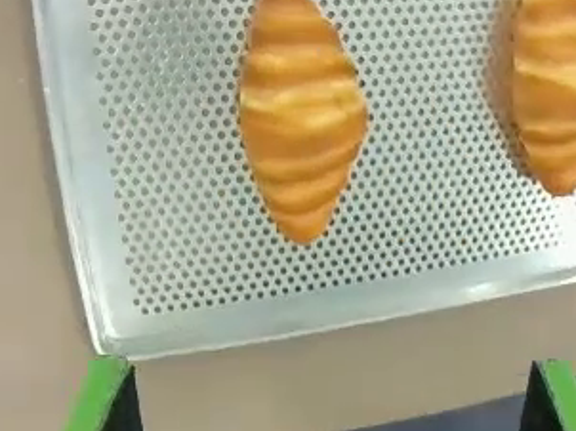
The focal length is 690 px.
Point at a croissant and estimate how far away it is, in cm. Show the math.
Position in the image: (300, 94)
Edge pixels: (239, 112), (367, 112)
Apparent span = 367 - 239 = 128 px
Real span ≈ 6.9 cm
Distance from the camera = focal length * real span / apparent span = 690 * 6.9 / 128 = 37.2 cm
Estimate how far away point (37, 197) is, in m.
0.381
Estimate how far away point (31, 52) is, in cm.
35.7
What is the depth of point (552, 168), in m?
0.419
